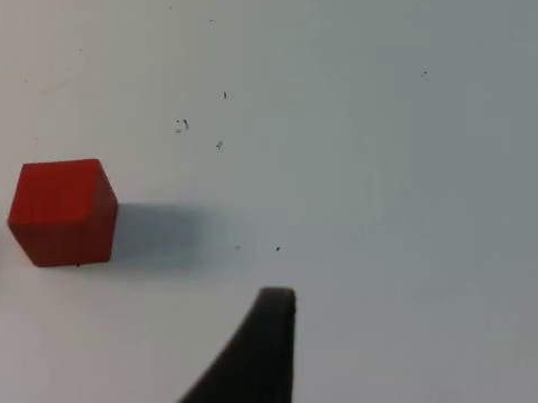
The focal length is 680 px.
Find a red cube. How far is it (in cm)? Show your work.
Pixel: (64, 212)
Opposite edges: (7, 216), (116, 210)
Size in pixels = √((116 - 7)² + (216 - 210)²) = 109 px
True size ≈ 7.1 cm
Depth = focal length · true size / size in pixels = 680 · 7.1 / 109 = 44.3 cm
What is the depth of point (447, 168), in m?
0.496
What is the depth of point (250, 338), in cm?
9.6
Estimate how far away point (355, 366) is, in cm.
40.3
